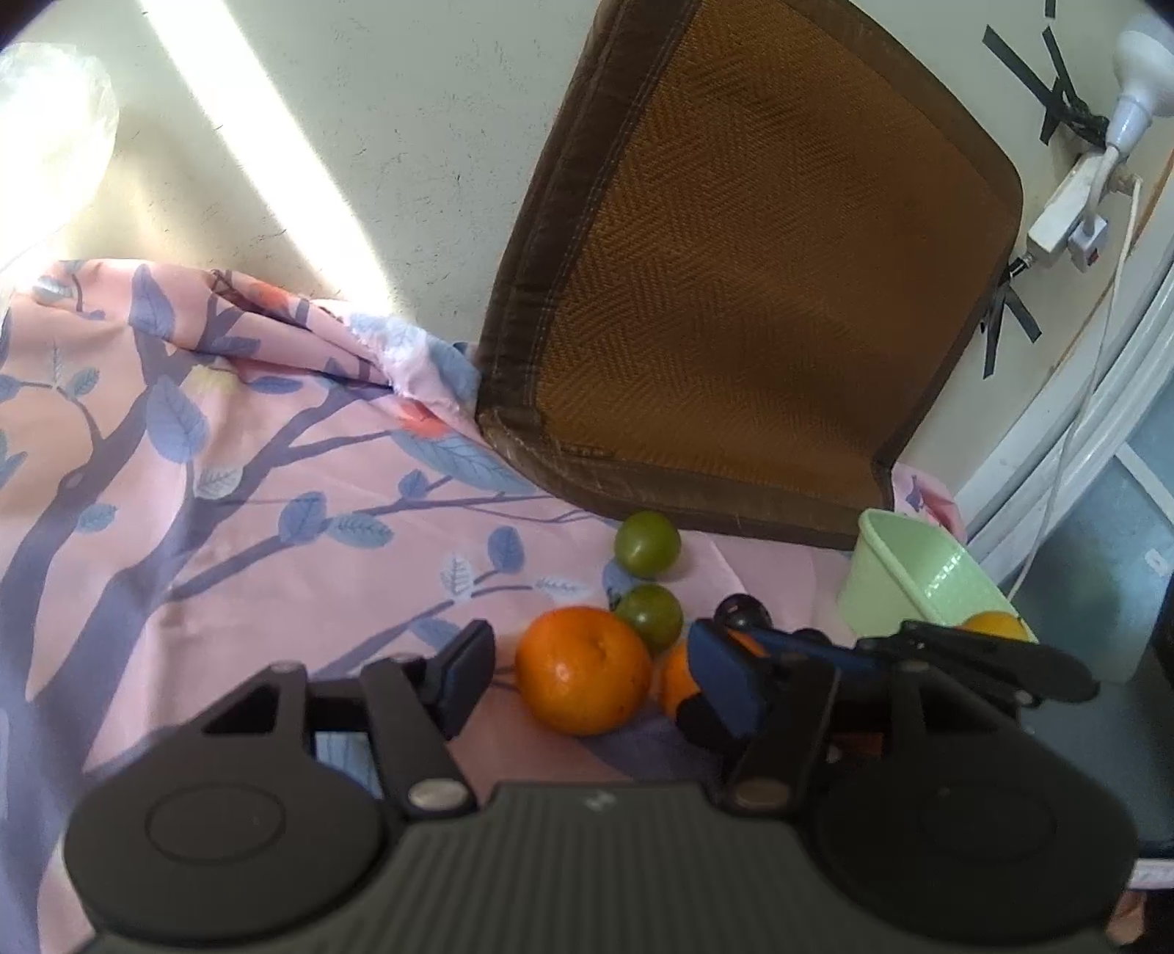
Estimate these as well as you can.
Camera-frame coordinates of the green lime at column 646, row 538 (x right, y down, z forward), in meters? [0.020, 0.014, 0.231]
